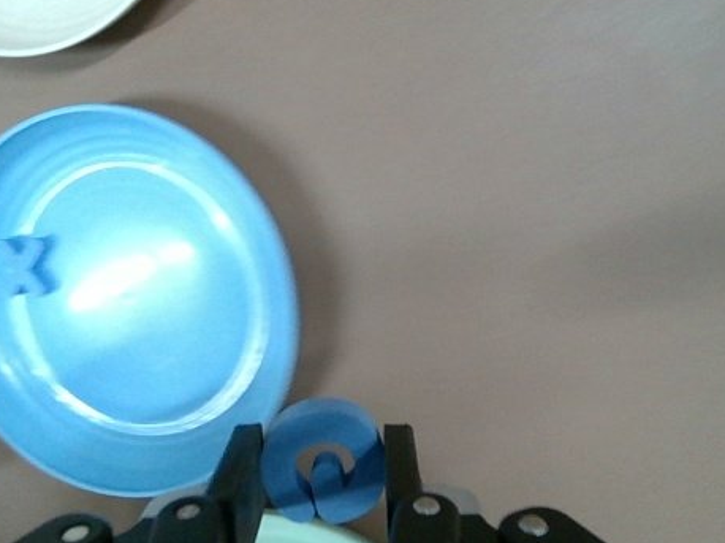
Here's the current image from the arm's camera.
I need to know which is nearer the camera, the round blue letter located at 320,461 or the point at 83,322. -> The round blue letter located at 320,461
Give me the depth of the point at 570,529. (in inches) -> 4.3 inches
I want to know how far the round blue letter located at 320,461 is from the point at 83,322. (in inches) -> 9.0 inches
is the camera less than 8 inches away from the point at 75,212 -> No
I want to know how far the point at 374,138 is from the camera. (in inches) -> 11.2 inches
